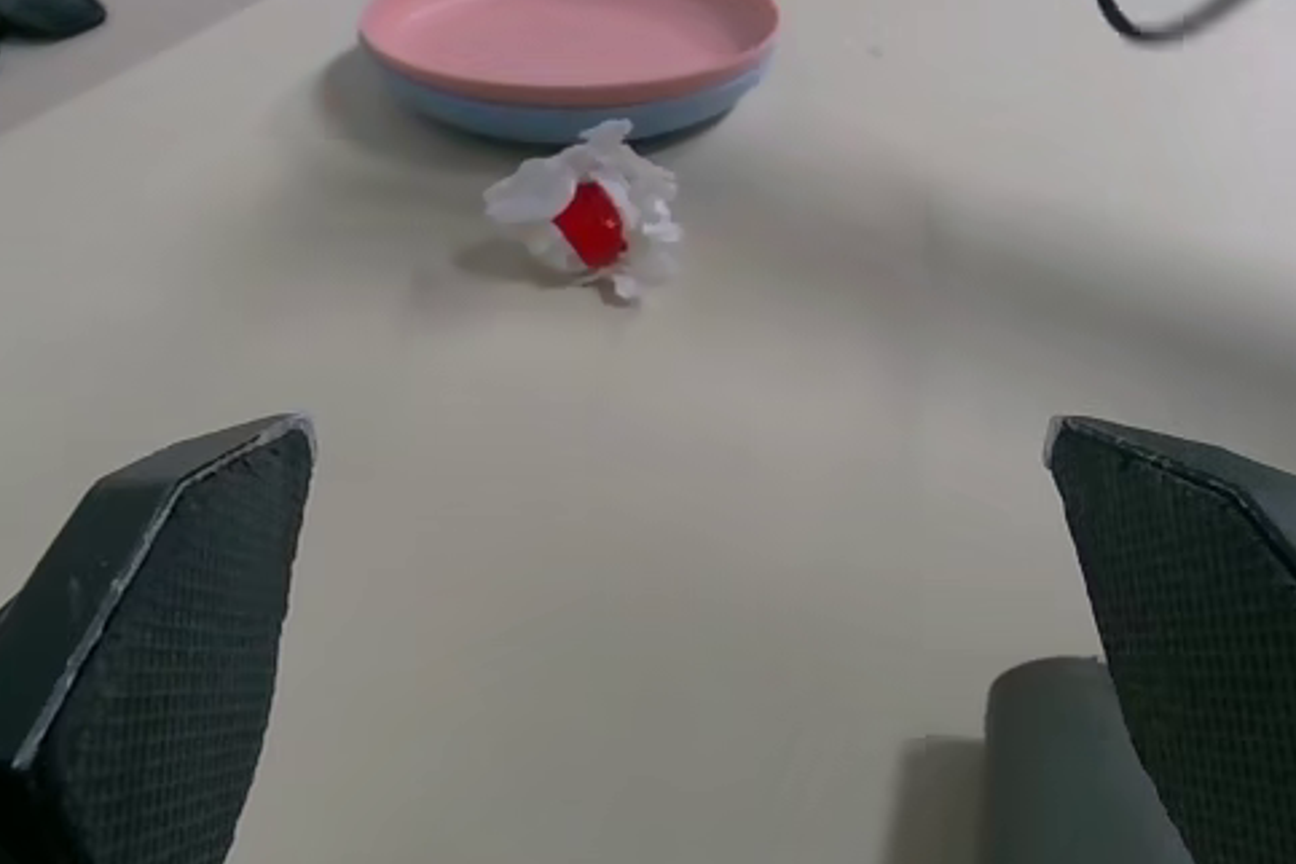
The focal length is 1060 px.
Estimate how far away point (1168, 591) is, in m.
0.082
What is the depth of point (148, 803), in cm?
6.6
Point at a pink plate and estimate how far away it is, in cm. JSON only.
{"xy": [674, 30], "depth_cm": 51.7}
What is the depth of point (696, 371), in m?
0.318
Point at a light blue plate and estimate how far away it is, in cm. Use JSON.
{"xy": [519, 124], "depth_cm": 41.6}
